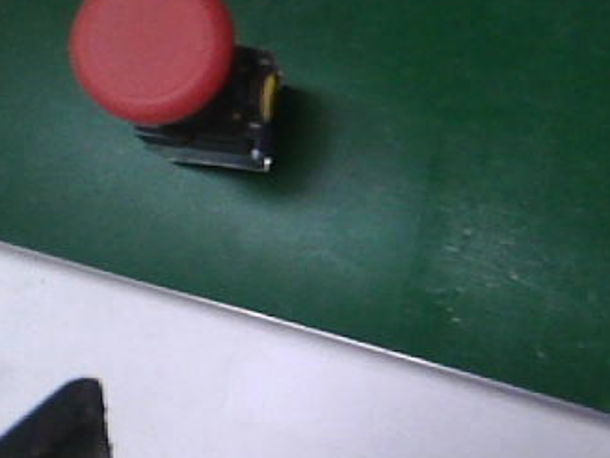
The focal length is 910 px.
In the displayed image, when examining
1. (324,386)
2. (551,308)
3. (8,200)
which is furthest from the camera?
(324,386)

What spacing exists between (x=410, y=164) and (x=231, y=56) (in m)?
0.078

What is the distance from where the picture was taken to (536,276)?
26.5cm

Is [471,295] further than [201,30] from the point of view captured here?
Yes

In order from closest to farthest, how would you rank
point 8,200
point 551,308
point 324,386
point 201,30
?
point 201,30 → point 551,308 → point 8,200 → point 324,386

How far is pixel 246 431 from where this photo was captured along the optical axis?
0.341 metres

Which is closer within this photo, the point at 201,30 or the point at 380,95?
the point at 201,30

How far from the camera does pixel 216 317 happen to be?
34.8 cm

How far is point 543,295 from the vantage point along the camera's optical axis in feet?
0.866

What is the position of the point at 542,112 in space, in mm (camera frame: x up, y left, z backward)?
(35, -72, -272)

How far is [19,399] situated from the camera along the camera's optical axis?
354 millimetres

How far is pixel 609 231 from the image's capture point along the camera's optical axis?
264 mm

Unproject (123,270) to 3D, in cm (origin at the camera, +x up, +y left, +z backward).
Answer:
(-1.2, 5.5, -28.3)

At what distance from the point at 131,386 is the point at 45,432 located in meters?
0.255

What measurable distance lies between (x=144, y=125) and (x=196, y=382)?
0.147 metres

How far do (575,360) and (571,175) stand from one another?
5.4 cm

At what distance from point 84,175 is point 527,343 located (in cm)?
14.4

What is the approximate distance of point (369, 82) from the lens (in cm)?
28.1

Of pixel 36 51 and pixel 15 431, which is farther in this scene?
pixel 36 51

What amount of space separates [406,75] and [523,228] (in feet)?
0.194

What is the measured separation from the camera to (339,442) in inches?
13.18

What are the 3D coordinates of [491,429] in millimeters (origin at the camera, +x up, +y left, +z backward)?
(-71, -67, -327)

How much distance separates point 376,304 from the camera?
27.0 cm
